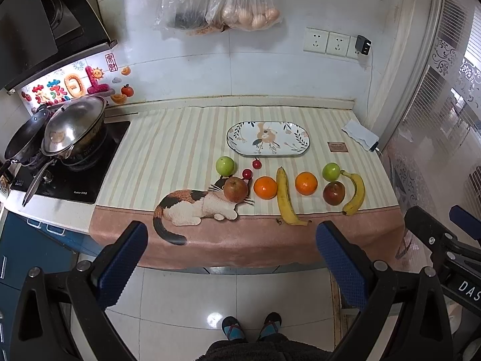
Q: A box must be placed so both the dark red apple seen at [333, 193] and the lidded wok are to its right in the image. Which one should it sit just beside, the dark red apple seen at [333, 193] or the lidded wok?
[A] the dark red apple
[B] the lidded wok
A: B
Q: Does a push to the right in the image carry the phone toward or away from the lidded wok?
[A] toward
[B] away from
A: B
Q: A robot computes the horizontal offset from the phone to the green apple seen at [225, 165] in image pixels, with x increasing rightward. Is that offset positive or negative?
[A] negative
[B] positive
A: A
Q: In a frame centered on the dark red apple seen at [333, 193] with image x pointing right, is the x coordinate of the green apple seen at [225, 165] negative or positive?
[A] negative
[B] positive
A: A
